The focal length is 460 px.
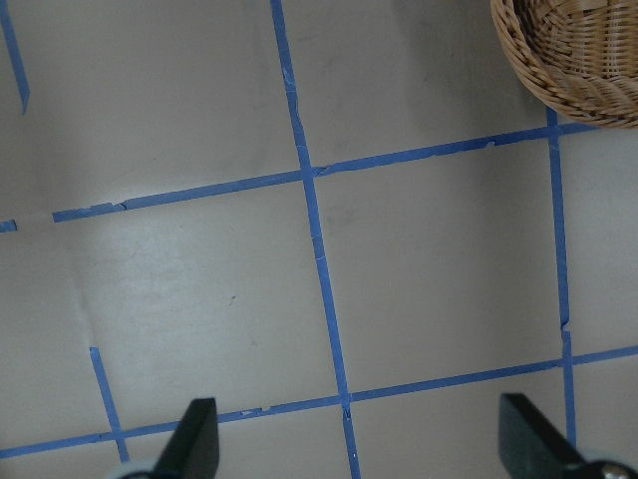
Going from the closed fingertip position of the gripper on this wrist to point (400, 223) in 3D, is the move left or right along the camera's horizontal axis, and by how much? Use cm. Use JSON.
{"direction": "right", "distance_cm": 6.6}

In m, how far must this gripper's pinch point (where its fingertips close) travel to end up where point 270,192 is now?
0.310

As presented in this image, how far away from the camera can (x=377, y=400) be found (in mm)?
494

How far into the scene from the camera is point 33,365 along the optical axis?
48.0cm

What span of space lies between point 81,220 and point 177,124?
0.134m

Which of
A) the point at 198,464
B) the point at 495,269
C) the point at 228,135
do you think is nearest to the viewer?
the point at 198,464

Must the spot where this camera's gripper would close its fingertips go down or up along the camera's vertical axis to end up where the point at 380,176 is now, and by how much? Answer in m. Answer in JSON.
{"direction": "up", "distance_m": 0.118}

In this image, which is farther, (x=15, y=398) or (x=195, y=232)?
(x=15, y=398)

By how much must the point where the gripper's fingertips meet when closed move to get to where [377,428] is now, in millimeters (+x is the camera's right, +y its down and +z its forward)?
(49, 147, 341)

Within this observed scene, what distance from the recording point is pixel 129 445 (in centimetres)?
50.0

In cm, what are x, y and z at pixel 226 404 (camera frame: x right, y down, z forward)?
(-10.0, 17.5, 49.2)

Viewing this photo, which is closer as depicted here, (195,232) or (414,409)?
(195,232)

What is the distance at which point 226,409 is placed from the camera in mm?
494

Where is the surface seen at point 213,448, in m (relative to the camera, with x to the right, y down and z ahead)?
(-0.032, 0.063, 0.140)

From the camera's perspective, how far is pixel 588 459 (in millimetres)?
513

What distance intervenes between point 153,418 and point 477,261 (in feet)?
1.236

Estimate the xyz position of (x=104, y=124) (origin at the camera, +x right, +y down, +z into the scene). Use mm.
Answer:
(-202, -107, 431)

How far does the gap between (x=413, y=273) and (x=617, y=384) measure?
25.8cm

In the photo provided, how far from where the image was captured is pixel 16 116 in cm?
42.9

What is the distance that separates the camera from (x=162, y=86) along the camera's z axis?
42.5cm

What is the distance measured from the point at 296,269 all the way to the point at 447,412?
0.741 feet

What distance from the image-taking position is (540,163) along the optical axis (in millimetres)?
445

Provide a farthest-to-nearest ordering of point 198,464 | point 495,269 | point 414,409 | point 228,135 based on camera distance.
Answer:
point 414,409 > point 495,269 > point 228,135 > point 198,464

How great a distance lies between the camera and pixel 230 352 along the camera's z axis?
480mm

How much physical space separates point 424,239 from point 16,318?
16.53 inches

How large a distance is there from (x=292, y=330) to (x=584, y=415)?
0.332 m

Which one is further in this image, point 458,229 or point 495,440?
point 495,440
